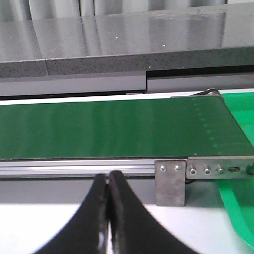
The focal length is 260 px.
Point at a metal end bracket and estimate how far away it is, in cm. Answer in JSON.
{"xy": [171, 182], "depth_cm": 29.6}
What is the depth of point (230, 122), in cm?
33.5
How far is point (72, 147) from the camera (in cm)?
31.9
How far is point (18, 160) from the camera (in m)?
0.308
